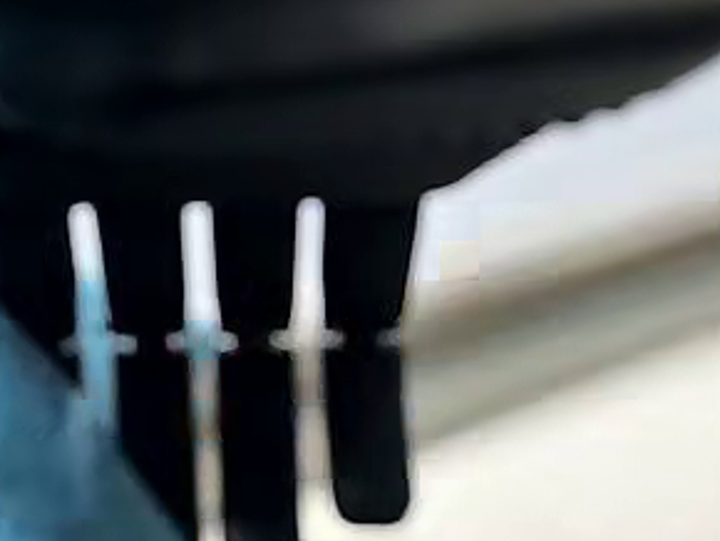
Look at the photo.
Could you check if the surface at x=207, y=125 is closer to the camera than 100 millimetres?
yes
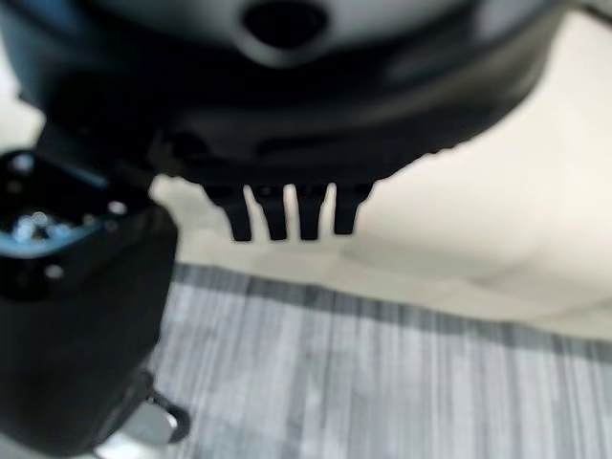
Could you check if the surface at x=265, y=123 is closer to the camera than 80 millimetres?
yes
